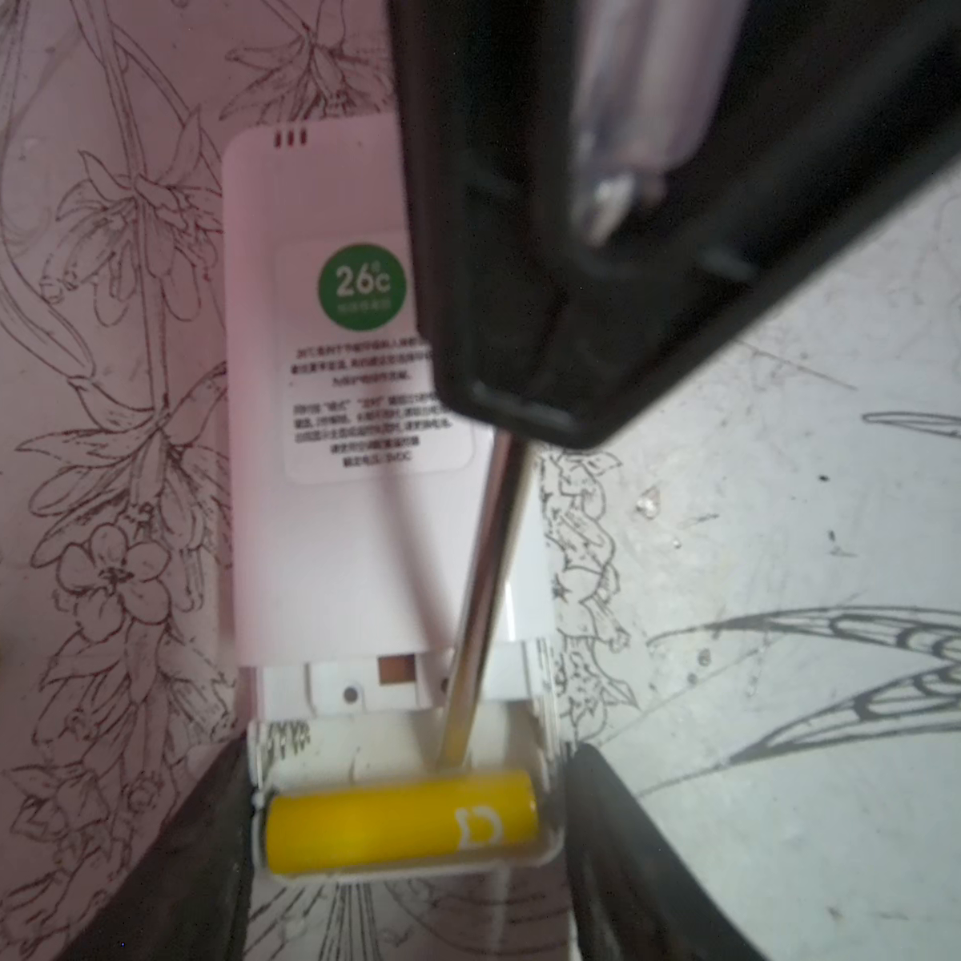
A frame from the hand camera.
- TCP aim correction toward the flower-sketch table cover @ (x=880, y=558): right 9.2 centimeters / up 2.7 centimeters
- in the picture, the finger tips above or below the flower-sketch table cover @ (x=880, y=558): below
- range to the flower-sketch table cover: 10.4 centimeters
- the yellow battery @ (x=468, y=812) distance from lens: 8.5 centimeters
